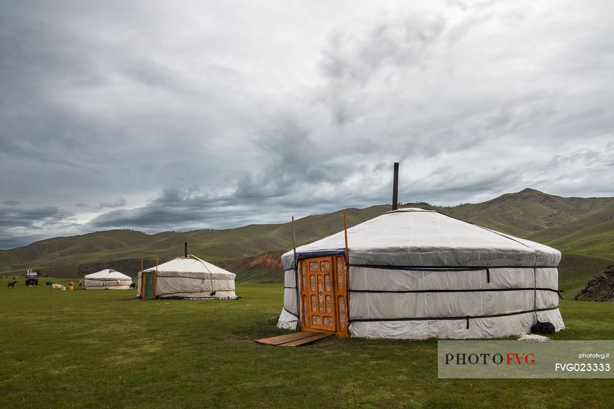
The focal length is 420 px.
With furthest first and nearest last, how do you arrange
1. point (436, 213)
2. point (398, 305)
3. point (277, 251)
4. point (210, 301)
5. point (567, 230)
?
point (567, 230) > point (277, 251) > point (210, 301) > point (436, 213) > point (398, 305)

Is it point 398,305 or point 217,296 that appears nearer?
point 398,305

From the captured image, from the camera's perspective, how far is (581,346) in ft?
18.4

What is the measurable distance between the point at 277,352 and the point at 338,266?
5.98 ft

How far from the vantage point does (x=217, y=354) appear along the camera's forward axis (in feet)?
18.3

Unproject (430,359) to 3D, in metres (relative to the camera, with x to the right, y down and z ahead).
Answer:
(1.48, 1.86, 5.00)

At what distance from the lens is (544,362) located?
4777mm

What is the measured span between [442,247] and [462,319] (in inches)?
44.4

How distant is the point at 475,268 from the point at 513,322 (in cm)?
112

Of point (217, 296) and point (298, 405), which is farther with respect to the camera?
point (217, 296)

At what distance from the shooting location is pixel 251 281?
4388 centimetres

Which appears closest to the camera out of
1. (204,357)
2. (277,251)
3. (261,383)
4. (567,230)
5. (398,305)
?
(261,383)

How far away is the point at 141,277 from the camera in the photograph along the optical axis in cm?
1750

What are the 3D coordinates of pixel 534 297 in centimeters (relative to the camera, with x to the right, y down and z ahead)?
(379, 154, 695)

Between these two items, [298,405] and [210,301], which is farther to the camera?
[210,301]

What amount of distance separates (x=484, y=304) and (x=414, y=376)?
105 inches

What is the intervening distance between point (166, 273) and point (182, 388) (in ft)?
45.4

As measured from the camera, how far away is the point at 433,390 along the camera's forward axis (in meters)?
3.86

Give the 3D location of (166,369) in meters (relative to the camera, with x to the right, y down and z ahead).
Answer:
(-1.62, 1.91, 4.82)

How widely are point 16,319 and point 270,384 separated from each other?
28.6 feet

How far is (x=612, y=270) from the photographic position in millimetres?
15555

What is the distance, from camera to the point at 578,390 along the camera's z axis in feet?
12.5

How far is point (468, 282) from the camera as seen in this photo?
6371mm
